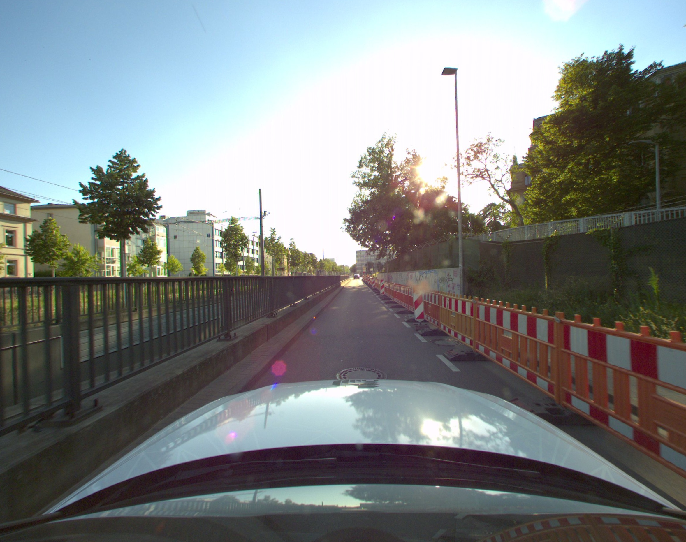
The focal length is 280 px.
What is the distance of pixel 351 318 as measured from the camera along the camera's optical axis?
10.3 m

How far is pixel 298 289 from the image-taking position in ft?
34.1

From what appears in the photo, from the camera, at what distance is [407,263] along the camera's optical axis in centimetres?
3478

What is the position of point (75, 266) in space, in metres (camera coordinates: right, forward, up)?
(-35.02, 38.16, 0.60)

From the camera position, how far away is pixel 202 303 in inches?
154

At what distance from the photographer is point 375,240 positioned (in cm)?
3531

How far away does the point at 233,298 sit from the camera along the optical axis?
4876mm

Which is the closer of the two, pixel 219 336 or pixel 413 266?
pixel 219 336

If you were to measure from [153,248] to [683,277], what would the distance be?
38.5m

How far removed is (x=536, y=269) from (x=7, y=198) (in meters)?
54.4

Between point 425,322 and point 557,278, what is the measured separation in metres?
4.37

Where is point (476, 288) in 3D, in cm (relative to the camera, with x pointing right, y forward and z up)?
(586, 1223, -77)

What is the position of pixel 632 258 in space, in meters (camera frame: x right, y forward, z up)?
(6.55, 6.20, 0.28)

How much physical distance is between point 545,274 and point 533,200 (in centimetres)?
1628

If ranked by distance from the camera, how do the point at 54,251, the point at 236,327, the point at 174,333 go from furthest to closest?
the point at 54,251 > the point at 236,327 > the point at 174,333

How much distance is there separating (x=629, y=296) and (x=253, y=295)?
841cm

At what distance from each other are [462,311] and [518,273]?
6776mm

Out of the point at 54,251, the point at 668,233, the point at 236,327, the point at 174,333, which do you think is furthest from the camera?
the point at 54,251

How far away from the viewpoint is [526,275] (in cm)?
1026

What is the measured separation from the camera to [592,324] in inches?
227

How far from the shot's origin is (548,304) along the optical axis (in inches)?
278

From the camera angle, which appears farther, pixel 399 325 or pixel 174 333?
pixel 399 325

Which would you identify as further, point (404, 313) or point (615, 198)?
point (615, 198)
